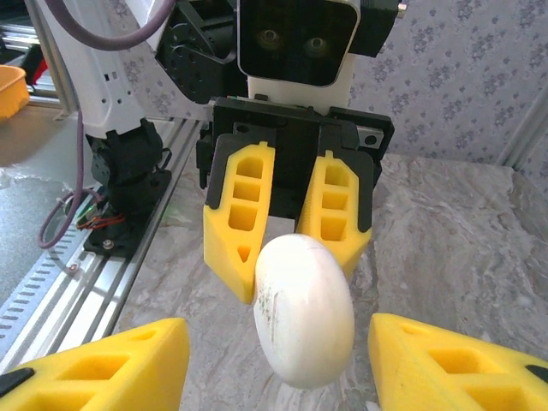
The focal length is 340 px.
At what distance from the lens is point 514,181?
0.705 metres

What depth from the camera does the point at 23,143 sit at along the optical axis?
0.640m

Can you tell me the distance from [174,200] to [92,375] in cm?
50.6

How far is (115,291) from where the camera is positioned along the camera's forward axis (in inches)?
16.54

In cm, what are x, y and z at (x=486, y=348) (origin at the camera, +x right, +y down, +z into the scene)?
(4.5, 3.0, 7.0)

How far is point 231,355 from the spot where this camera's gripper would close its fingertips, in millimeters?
313

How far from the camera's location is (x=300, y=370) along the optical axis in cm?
9.4

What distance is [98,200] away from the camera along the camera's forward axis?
535 mm

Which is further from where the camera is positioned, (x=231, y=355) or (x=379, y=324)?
(x=231, y=355)

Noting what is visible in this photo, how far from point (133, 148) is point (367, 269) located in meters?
0.364

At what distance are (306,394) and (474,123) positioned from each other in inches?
27.11

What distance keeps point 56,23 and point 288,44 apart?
336 millimetres

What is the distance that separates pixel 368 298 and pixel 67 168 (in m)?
0.554

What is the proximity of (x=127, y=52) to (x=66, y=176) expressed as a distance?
11.45 inches

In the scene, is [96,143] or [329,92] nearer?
[329,92]

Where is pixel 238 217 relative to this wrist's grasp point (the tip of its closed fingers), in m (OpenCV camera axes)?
(-0.016, -0.031, 0.043)

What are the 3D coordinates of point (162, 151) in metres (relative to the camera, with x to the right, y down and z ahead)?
(-0.160, -0.078, 0.472)

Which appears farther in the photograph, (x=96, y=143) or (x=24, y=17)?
(x=24, y=17)

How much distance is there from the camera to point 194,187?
1.936 ft

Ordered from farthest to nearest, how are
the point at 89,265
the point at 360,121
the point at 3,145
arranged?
the point at 3,145
the point at 89,265
the point at 360,121

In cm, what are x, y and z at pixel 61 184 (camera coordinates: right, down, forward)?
(-36.1, -3.6, 55.9)

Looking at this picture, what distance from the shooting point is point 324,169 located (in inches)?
5.73

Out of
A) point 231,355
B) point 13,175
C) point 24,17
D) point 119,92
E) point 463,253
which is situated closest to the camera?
point 231,355

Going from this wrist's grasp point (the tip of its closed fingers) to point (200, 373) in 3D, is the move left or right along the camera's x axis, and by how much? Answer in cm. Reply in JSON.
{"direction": "left", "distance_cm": 8.0}

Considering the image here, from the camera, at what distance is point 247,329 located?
1.306ft

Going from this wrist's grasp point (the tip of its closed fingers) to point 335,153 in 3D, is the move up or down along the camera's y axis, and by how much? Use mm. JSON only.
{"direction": "up", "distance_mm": 59}

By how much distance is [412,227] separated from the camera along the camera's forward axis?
0.564m
